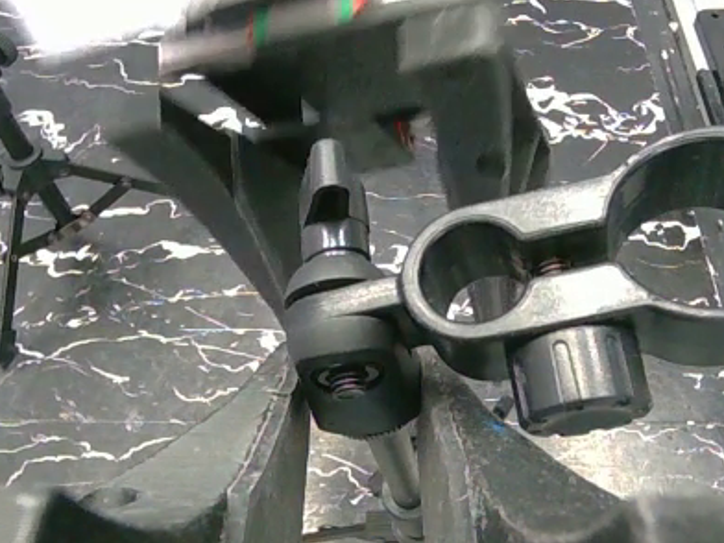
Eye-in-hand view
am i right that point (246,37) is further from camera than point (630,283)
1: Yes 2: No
1
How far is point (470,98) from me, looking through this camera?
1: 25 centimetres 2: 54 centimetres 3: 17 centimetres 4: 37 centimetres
3
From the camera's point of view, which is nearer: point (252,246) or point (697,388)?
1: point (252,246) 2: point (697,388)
1
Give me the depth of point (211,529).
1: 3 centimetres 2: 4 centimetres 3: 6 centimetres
3
